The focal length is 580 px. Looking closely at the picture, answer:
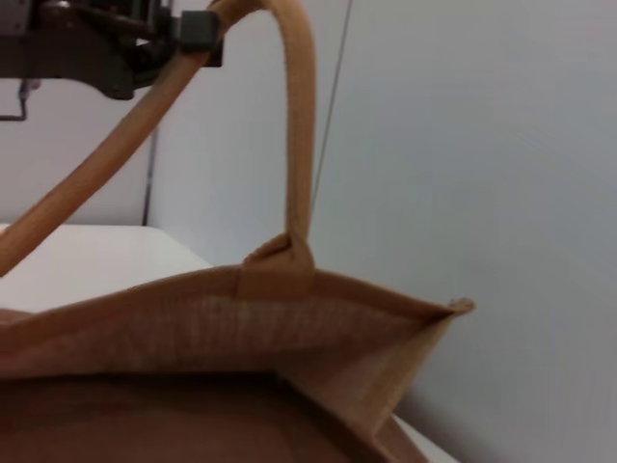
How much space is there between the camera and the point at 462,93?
1.483 feet

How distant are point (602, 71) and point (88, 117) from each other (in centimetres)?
71.2

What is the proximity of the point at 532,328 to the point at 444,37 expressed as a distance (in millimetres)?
235

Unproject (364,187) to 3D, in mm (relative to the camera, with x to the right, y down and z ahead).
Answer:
(46, -42, 537)

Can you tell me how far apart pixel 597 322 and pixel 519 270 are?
0.202 ft

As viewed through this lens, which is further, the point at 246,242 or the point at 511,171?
the point at 246,242

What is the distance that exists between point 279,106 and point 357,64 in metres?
0.139

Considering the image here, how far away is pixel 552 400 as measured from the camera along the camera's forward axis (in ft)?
1.275

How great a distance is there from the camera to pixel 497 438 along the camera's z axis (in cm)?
42.1

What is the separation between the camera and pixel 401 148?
0.502 meters

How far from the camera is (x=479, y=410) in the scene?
43.3 centimetres

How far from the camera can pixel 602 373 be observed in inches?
14.33

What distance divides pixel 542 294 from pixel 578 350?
0.137 ft

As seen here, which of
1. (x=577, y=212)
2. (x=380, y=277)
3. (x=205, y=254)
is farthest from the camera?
(x=205, y=254)

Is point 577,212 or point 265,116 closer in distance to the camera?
point 577,212

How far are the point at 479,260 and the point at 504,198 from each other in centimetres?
5.0

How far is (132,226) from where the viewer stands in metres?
0.937

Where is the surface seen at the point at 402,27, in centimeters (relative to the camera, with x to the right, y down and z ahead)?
(7.5, -17.6, 50.3)

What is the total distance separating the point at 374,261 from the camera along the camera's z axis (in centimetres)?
52.4

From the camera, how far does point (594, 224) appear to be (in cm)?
36.8

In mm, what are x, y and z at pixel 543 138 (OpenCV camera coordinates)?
(154, -64, 396)

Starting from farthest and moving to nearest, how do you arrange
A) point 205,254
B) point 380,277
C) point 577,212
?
point 205,254, point 380,277, point 577,212
